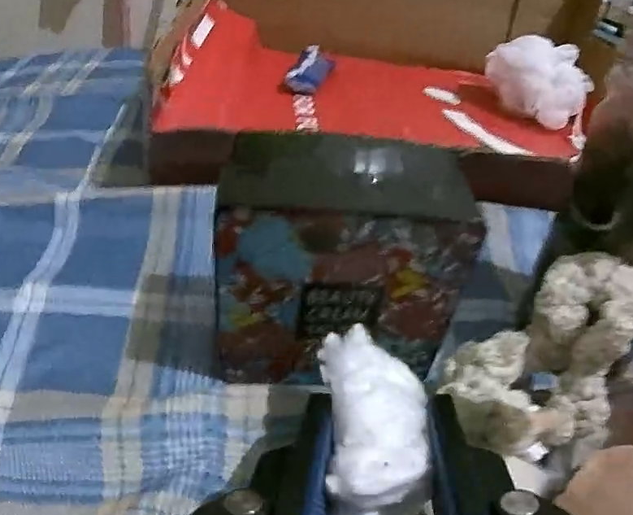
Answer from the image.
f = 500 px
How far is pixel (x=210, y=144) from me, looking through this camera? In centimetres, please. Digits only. 20.7
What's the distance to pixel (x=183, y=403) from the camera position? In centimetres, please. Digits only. 14.0
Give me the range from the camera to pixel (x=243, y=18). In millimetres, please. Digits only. 403
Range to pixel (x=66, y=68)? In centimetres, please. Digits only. 37.6
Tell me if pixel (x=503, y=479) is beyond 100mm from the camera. No
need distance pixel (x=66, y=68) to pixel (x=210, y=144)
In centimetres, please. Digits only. 27.1
